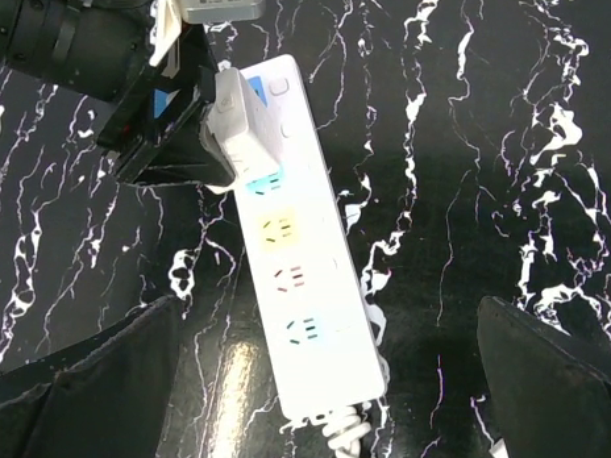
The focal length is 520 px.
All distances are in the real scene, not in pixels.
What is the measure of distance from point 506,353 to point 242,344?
33.1cm

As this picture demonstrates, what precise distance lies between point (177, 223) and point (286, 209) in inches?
4.52

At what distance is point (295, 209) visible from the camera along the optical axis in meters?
0.417

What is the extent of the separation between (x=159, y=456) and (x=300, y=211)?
23.0cm

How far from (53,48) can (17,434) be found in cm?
24.8

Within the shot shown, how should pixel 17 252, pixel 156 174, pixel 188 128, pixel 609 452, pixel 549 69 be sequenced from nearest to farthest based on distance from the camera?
1. pixel 609 452
2. pixel 188 128
3. pixel 156 174
4. pixel 549 69
5. pixel 17 252

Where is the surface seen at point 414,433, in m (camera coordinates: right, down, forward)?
(0.082, 0.155, 0.380)

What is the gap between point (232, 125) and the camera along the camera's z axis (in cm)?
35.2

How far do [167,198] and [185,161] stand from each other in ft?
0.488

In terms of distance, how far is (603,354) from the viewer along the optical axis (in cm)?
9.5

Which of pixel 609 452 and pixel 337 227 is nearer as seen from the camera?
pixel 609 452

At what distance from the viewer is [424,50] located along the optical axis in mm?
464

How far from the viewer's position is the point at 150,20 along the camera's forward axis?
29.0 cm

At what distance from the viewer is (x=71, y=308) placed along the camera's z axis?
475mm

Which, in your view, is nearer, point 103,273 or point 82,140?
point 103,273

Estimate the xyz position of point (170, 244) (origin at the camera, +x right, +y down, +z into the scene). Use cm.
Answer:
(-12.1, 1.4, 46.9)

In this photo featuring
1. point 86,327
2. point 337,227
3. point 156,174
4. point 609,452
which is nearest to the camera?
point 609,452

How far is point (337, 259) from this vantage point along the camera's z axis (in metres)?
0.398

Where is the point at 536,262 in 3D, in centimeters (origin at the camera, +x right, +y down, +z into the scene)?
(18.1, 2.6, 39.2)

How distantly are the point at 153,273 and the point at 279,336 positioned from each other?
143 millimetres

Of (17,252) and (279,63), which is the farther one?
(17,252)

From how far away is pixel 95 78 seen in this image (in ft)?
0.947

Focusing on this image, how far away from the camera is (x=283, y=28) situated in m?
0.505
